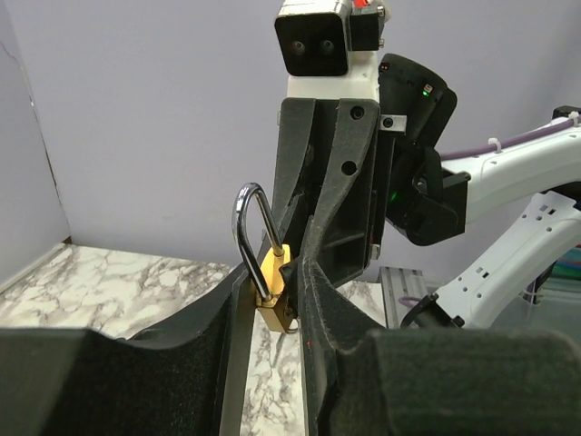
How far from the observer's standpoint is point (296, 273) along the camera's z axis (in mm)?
154

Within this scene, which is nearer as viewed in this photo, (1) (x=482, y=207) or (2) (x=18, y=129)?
(1) (x=482, y=207)

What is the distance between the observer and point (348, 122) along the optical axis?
19.4 cm

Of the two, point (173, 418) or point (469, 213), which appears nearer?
point (173, 418)

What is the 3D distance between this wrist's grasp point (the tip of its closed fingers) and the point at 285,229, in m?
0.03

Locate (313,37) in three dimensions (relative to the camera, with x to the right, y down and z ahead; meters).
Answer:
(0.011, -0.105, 0.200)

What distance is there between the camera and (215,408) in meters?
0.07

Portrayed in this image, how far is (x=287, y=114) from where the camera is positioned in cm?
20.7

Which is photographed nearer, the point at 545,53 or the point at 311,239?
the point at 311,239

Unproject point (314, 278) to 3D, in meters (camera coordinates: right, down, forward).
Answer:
(0.007, 0.018, 0.116)

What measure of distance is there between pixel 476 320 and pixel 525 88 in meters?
0.41

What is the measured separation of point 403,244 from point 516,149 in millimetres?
425

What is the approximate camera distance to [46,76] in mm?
694

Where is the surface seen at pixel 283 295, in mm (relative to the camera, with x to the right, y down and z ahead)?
(-4, 30, 147)

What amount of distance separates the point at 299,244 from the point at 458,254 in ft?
2.16

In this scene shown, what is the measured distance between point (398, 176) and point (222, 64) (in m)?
0.46

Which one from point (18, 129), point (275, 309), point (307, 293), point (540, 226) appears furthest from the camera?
point (18, 129)

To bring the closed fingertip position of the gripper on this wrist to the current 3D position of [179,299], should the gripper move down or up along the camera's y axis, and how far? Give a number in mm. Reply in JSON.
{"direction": "down", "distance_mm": 126}

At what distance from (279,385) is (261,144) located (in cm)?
42.8

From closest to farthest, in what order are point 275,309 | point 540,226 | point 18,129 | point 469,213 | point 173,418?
point 173,418, point 275,309, point 469,213, point 540,226, point 18,129

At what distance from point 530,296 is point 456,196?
0.54 metres

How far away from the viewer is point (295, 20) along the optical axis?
19.4 centimetres

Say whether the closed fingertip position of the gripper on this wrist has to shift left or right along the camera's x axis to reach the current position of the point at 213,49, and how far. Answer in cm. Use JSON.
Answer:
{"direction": "left", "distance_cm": 13.5}

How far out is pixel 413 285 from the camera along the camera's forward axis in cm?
73.4

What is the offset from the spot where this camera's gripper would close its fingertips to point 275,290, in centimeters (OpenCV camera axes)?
(0.0, 0.9, -0.5)

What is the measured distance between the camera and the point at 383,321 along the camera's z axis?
25.35 inches

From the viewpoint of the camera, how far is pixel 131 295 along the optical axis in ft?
2.21
